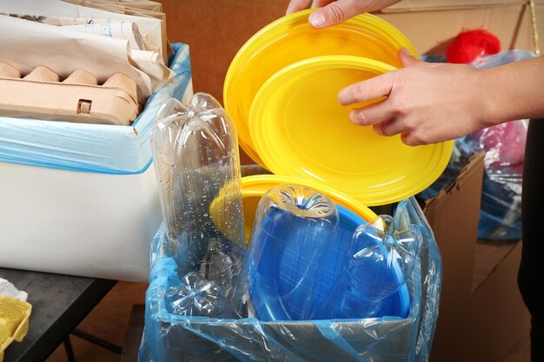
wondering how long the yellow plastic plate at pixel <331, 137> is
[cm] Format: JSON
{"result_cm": 23.0}
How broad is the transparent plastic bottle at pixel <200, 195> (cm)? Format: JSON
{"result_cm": 8.5}
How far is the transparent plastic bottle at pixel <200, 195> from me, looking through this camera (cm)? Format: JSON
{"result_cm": 92.1}
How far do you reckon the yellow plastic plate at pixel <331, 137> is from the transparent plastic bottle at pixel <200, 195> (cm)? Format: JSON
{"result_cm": 19.4}
